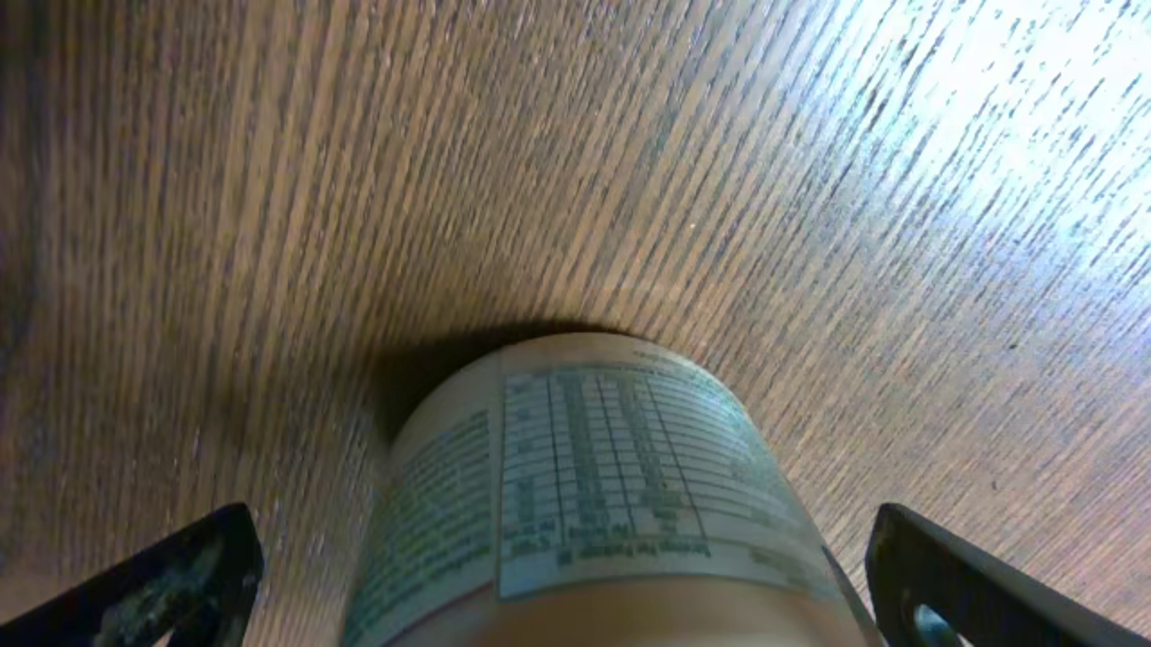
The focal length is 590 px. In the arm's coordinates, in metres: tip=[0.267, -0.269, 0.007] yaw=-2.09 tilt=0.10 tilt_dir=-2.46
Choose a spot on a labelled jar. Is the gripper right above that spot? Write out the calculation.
Labelled jar: at (594, 469)
Going straight down, the gripper lands at: (561, 465)
Error right in the image ≈ 0.001 m
Error up in the image ≈ 0.031 m
Image right, in the arm's axes = (cos(yaw), sin(yaw)) = (cos(-2.09), sin(-2.09)) = (-0.496, -0.868)
Image up, in the arm's axes = (-sin(yaw), cos(yaw)) = (0.868, -0.496)
Move = error right · image right + error up · image up = 0.001 · (-0.496, -0.868) + 0.031 · (0.868, -0.496) = (0.026, -0.016) m
Target = tip + move = (0.267, -0.269) + (0.026, -0.016) = (0.293, -0.285) m
Length of the move = √(0.026² + (-0.016)²) = 0.031 m
Lined up (within 0.02 m)? 0.031 ≥ 0.02, so no
